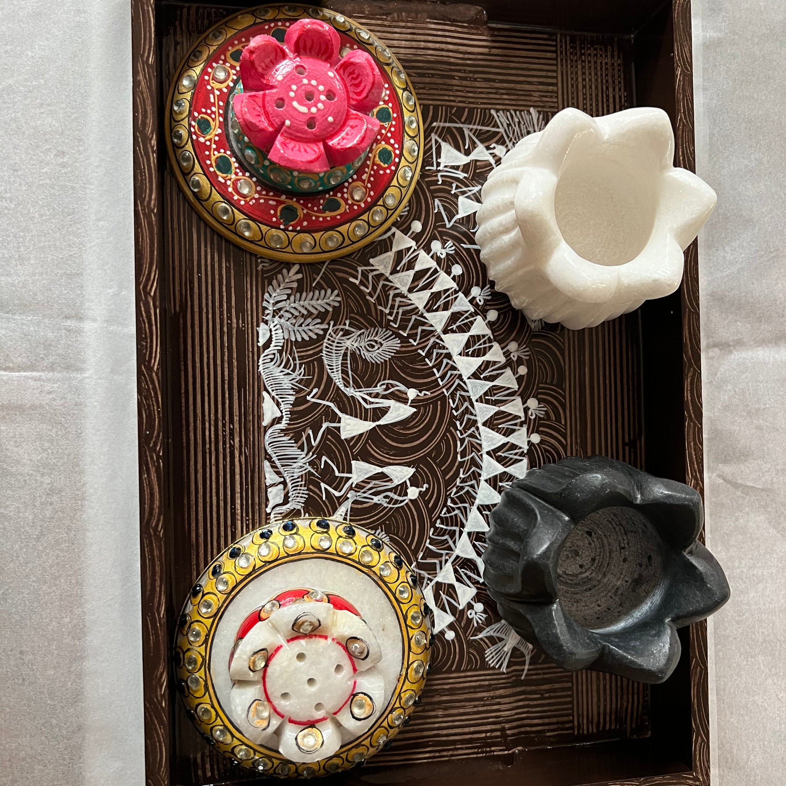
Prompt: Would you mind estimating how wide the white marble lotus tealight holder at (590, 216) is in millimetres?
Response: Around 80 millimeters

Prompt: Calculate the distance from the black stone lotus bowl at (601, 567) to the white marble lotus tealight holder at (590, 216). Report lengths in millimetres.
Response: Around 137 millimeters

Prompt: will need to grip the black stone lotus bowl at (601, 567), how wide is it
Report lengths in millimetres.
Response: Around 88 millimeters

